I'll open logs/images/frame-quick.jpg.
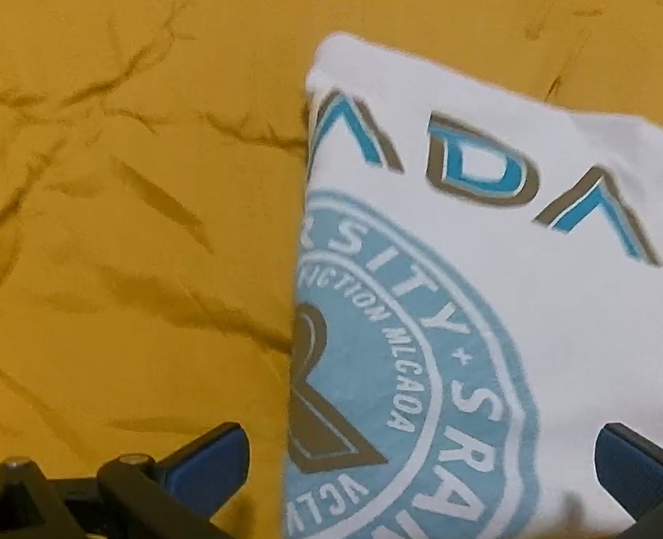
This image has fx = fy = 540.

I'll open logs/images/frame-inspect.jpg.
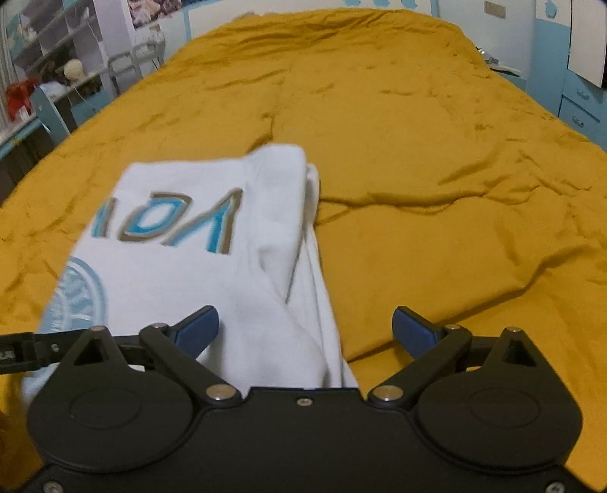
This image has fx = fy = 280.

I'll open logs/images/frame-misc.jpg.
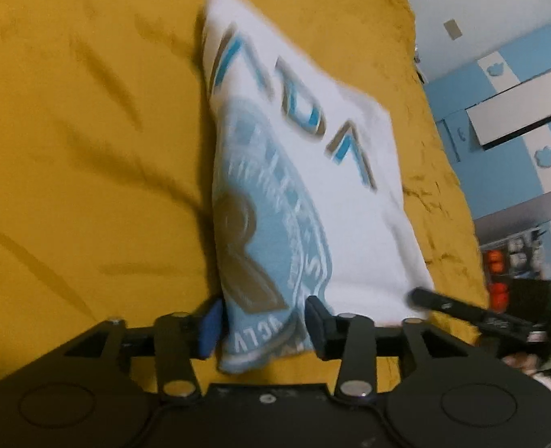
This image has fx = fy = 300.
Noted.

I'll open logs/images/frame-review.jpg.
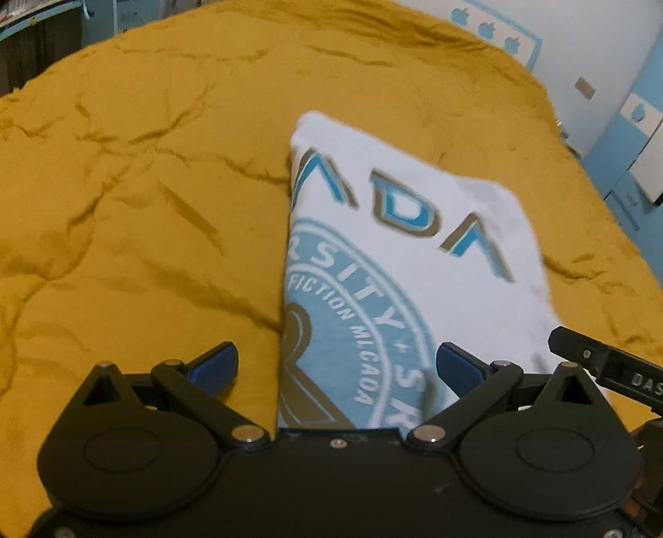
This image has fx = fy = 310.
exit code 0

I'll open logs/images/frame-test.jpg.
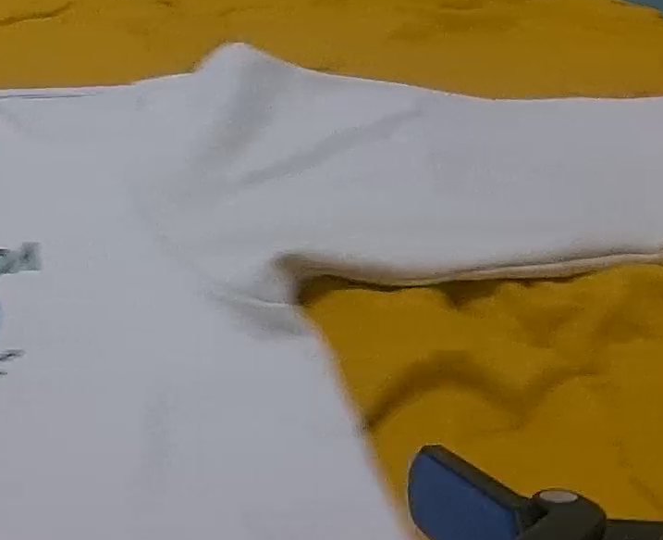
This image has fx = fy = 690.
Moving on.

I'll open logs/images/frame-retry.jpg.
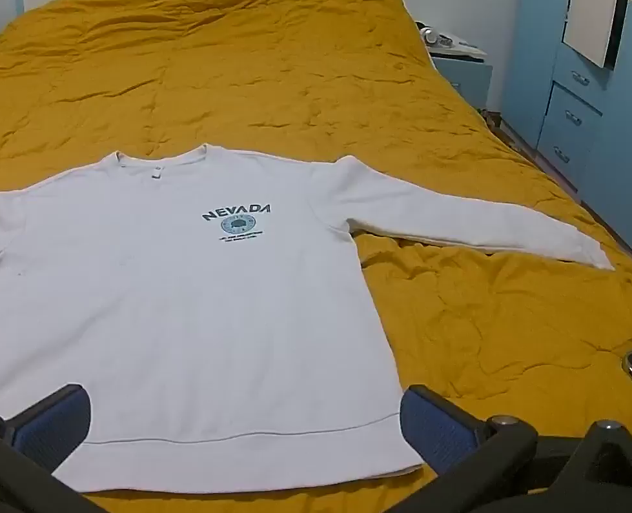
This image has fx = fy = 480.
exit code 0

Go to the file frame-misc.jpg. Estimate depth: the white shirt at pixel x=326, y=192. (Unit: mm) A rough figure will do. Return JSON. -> {"estimate_mm": 233}
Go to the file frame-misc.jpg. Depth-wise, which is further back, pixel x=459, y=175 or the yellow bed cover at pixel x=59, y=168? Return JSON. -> {"estimate": "pixel x=459, y=175"}
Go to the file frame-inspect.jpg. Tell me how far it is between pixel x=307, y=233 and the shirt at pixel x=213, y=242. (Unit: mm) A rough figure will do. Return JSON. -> {"estimate_mm": 74}
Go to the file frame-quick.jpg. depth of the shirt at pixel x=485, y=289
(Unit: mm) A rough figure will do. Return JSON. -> {"estimate_mm": 222}
